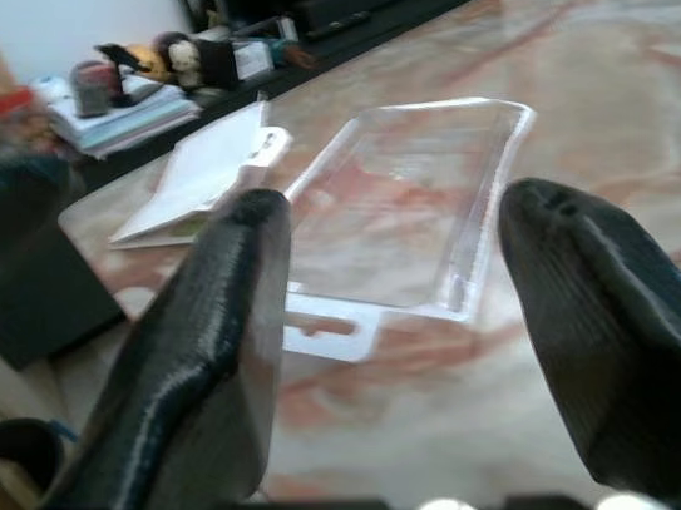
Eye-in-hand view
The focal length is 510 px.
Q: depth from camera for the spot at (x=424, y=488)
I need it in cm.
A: I'd estimate 13.7cm.
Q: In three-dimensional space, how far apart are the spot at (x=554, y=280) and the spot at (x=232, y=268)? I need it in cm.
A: roughly 4.6cm
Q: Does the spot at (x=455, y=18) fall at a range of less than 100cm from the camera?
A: yes
